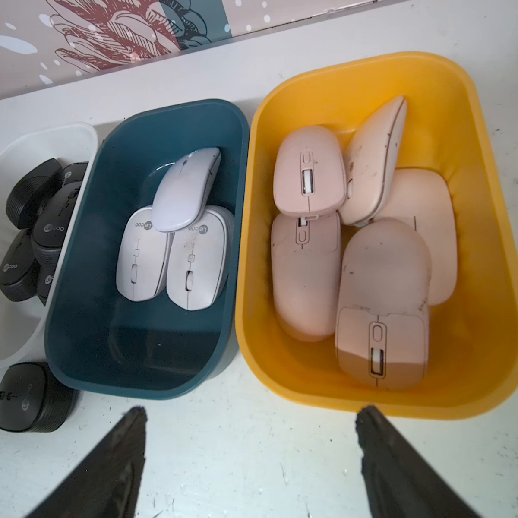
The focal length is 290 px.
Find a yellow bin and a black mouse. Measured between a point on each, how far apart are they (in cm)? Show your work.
Yellow bin: pixel (481, 324), depth ≈ 18.6 cm
Black mouse: pixel (55, 218), depth ≈ 29.3 cm
Gap in the image plane ≈ 35.4 cm
Depth gap = 29.3 - 18.6 = 10.7 cm
Straight-line distance = √(gap in the image plane² + depth gap²) = √(35.4² + 10.7²) = 37.0 cm
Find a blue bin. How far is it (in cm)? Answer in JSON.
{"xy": [121, 348], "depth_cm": 28.6}
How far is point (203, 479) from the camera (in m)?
0.231
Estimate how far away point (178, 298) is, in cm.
26.9
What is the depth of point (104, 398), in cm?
27.8
